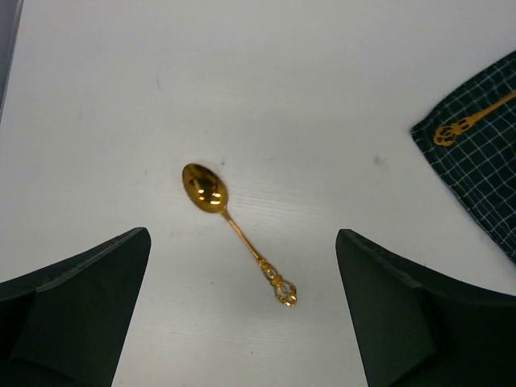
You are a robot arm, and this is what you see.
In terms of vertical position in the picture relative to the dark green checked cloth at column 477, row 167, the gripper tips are further down.
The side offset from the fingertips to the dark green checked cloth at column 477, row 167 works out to 28.0 cm to the right.
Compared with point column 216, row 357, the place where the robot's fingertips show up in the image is higher.
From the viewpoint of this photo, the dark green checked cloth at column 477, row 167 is 38.5 cm away.
